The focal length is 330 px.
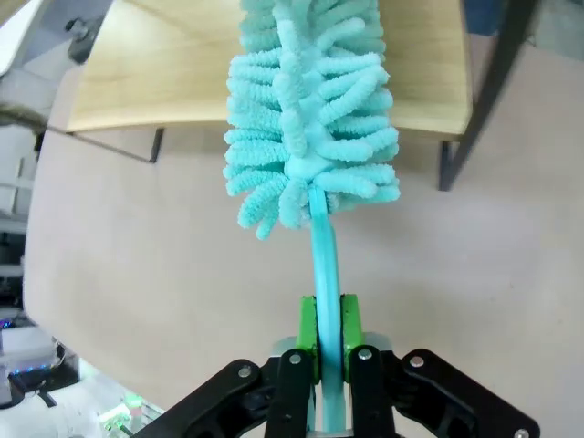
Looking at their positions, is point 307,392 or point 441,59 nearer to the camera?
point 307,392

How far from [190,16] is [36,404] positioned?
2.241ft

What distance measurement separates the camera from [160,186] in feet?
1.439

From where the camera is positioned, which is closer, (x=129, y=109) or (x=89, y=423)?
(x=129, y=109)

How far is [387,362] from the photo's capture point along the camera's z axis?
0.103 meters

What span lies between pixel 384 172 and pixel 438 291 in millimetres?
219

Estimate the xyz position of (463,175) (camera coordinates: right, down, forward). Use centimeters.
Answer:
(18.1, -5.4, 30.4)

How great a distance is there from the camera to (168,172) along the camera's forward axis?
435mm

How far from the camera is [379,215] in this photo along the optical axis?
333 mm

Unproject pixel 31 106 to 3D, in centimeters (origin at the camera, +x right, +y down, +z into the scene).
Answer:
(-166.9, -79.9, 161.6)

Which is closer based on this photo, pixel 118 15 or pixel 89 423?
pixel 118 15

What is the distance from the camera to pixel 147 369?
0.432 metres

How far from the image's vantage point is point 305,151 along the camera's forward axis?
0.139 m

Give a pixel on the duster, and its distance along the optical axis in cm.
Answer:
(306,109), 13.7 cm

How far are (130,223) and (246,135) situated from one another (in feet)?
1.219

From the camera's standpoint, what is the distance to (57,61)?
5.355 feet

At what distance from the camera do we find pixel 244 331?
0.378 meters

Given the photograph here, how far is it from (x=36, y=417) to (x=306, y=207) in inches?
25.70
